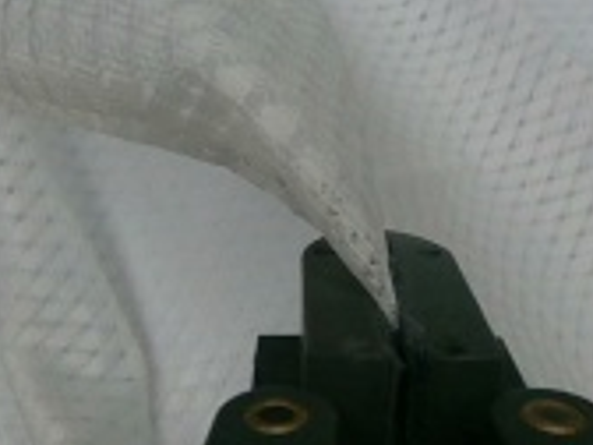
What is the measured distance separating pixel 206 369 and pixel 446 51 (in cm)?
11.6

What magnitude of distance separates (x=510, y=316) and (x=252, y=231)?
0.243 feet

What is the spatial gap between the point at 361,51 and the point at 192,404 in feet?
0.370

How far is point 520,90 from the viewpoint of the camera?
22.2cm

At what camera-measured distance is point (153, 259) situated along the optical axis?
0.202 m

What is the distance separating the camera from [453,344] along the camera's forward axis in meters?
0.084

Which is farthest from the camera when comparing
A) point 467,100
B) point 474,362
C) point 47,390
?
point 467,100

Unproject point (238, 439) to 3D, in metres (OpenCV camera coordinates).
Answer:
(-0.005, 0.020, 0.071)

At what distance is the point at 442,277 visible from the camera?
0.341 ft

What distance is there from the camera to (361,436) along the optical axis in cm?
8.3

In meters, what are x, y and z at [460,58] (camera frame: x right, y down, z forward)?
(0.048, -0.048, 0.227)

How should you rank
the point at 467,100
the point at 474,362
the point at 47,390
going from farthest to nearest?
1. the point at 467,100
2. the point at 47,390
3. the point at 474,362

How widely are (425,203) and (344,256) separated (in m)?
0.112

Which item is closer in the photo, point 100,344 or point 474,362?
point 474,362

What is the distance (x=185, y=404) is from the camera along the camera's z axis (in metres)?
0.187

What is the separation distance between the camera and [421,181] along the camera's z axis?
220mm

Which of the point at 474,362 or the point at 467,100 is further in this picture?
the point at 467,100

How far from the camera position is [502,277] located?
211mm

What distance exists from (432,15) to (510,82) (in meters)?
0.031

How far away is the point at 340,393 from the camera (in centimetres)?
8.3

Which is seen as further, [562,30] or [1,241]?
[562,30]

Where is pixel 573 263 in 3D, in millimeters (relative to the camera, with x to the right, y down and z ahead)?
(76, 11, 209)

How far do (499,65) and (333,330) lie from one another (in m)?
0.158
